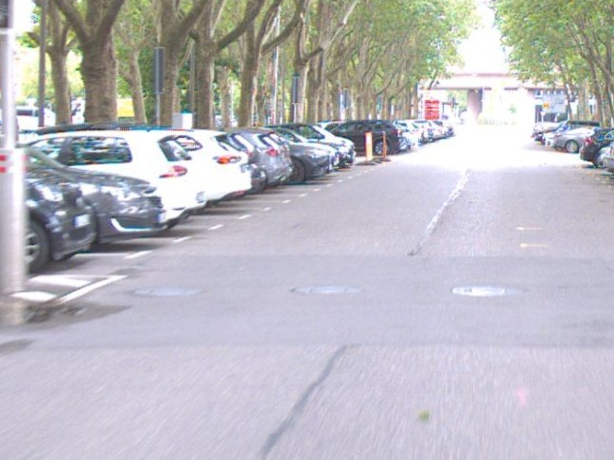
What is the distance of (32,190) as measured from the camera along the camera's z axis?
49.1 ft

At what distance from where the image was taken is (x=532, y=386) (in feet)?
29.2

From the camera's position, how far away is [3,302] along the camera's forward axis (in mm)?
14214

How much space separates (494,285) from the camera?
48.5ft

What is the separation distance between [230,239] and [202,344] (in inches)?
391

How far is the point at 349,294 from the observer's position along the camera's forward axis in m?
14.1

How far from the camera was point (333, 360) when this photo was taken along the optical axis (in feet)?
32.9

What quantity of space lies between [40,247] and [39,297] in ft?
7.59

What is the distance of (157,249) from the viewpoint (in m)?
19.7

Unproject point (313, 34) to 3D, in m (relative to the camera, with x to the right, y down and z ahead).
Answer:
(0.30, -9.34, 76.70)

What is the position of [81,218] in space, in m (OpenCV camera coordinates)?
(-2.44, -0.13, 17.27)

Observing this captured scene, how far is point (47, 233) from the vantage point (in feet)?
55.1

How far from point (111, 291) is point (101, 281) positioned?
35.5 inches

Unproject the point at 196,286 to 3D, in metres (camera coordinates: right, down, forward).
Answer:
(-1.05, 0.52, 15.10)

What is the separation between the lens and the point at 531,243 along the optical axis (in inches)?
785

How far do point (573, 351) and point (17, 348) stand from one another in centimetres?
390
